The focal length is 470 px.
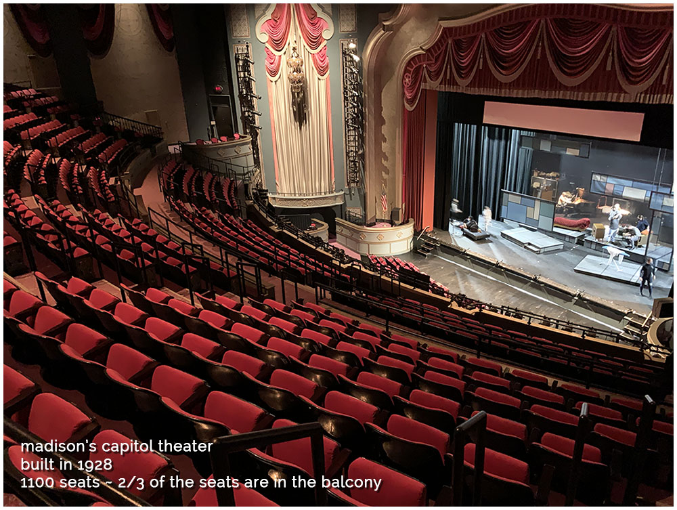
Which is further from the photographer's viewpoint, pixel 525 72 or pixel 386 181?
pixel 386 181

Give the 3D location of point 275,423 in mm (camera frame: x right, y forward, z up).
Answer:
(-361, 2662, -963)

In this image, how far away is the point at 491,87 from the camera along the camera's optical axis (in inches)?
395

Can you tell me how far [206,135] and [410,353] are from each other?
14385mm

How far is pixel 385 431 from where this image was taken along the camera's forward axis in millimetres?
2621

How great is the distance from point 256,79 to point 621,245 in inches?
437

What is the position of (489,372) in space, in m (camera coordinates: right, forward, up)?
(1.54, 4.75, -1.20)

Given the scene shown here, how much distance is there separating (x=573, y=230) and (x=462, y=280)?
434 cm

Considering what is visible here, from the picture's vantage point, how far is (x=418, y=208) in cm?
1383

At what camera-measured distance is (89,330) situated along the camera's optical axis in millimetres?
3393

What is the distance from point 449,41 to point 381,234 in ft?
16.6

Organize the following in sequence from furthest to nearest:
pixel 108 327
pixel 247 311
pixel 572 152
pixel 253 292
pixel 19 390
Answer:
pixel 572 152
pixel 253 292
pixel 247 311
pixel 108 327
pixel 19 390

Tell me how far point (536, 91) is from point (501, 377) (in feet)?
22.4

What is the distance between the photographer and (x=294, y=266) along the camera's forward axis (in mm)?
7875

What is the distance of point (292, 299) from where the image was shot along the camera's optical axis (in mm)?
6754

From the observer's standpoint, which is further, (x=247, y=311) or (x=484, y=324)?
(x=484, y=324)

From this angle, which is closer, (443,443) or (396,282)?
(443,443)

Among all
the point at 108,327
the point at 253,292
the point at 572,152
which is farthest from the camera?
the point at 572,152

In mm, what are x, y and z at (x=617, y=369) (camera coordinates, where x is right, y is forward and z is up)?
(2918, 4871, -1196)

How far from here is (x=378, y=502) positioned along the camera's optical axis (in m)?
2.29

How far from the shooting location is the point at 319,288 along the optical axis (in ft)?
24.8

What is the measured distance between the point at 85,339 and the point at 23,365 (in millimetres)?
604

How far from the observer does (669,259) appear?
11273mm
